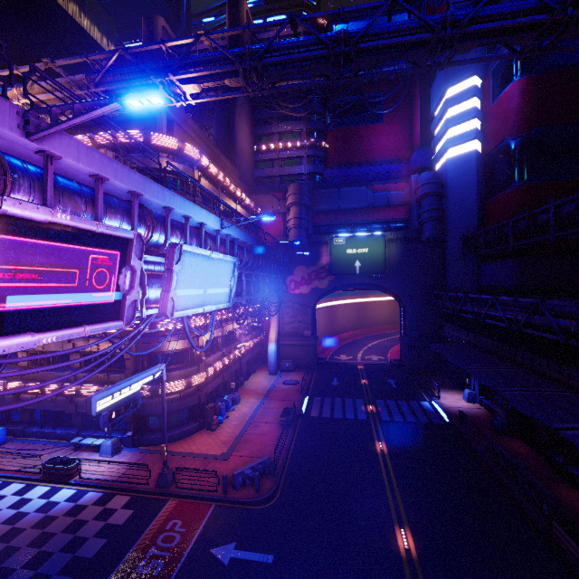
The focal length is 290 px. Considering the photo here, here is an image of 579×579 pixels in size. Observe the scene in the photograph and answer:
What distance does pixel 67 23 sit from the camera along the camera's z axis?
70250 millimetres

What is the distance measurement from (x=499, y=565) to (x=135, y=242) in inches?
755

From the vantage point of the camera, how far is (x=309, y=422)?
25328 mm

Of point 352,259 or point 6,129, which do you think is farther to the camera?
point 352,259

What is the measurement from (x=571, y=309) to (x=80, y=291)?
74.7ft

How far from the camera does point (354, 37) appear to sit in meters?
14.6

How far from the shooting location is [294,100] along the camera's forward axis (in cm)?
5122

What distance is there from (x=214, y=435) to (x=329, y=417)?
33.0ft

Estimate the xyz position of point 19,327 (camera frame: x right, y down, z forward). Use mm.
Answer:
(-5856, 834, 6277)

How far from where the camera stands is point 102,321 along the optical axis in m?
8.52

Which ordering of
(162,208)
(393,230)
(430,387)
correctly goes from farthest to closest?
(393,230)
(430,387)
(162,208)

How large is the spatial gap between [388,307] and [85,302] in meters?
73.1

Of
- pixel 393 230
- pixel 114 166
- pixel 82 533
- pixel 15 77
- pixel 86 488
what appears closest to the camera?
pixel 114 166

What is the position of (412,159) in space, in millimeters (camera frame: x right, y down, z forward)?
(19266, -20404, 45500)

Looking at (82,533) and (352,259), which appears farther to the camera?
(352,259)

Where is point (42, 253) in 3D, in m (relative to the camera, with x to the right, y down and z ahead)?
(-5.56, -0.80, 6.50)

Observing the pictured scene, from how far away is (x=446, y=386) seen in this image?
3256 centimetres

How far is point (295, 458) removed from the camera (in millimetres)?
20062

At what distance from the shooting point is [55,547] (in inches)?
531

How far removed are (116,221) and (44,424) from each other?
2410 centimetres

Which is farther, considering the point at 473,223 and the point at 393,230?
the point at 393,230

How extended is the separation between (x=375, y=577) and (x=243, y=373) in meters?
27.0

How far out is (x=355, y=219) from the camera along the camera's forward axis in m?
41.8
